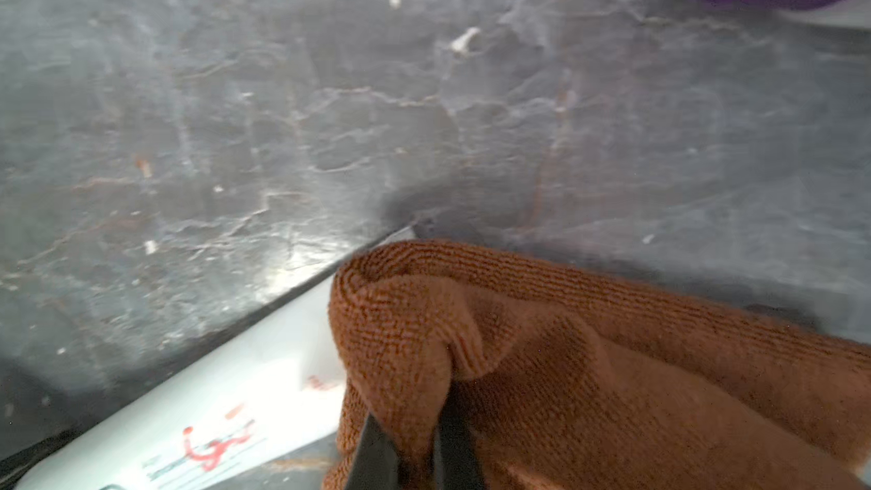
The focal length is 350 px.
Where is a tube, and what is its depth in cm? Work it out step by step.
Position in the image: (179, 442)
Opposite edges: (158, 387), (218, 482)
Apparent size = √((218 − 158)² + (482 − 387)²) = 112 px
Physical size ≈ 3.6 cm
Distance from the camera = focal length × physical size ÷ apparent size = 350 × 3.6 ÷ 112 = 11.2 cm
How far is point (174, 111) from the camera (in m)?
0.102
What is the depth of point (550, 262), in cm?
10.4
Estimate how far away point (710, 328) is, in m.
0.098
